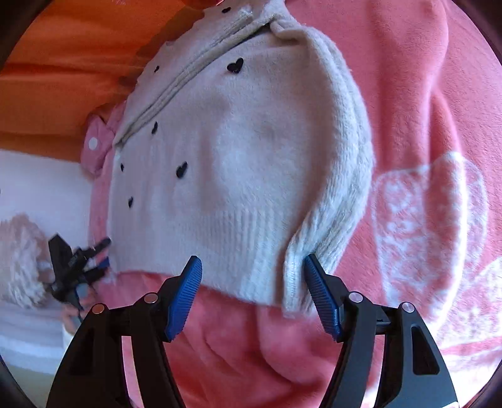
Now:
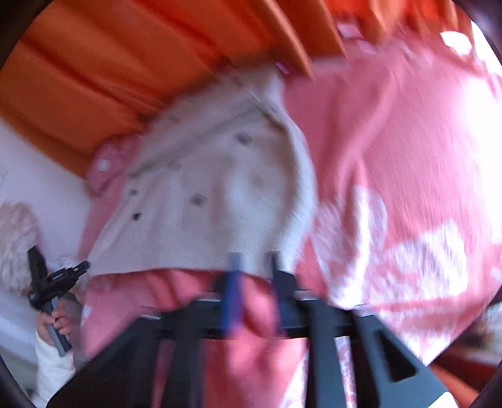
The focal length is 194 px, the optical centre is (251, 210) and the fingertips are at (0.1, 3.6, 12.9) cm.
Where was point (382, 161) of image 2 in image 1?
[471, 105]
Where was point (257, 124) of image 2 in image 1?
[256, 45]
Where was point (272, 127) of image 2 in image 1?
[280, 44]
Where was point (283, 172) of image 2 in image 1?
[307, 109]
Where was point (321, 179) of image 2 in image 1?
[387, 128]
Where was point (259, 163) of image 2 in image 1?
[267, 101]
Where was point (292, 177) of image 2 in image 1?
[324, 115]
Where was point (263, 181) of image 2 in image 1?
[276, 129]
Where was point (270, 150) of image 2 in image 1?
[281, 77]
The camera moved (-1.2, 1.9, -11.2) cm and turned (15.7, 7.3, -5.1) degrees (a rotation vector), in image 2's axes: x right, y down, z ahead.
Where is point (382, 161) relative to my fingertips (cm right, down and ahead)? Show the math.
Match in image 1: (471, 105)
Lens distortion: too large to triangulate
Estimated depth ≈ 19.4 cm
Right of the camera ≈ 16.3 cm
Down from the camera ≈ -6.1 cm
Offset = (right, down, depth) − fingertips = (16.3, -6.1, 19.4) − (0.1, 3.6, 12.9) = (16.2, -9.7, 6.5) cm
Between the fingers? no
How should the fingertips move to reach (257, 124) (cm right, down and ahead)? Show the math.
Match in image 1: (256, 45)
Lens distortion: too large to triangulate
Estimated depth ≈ 28.9 cm
Right of the camera ≈ 0.9 cm
Down from the camera ≈ -13.8 cm
Offset = (right, down, depth) − fingertips = (0.9, -13.8, 28.9) − (0.1, 3.6, 12.9) = (0.8, -17.4, 16.0) cm
Between the fingers? no
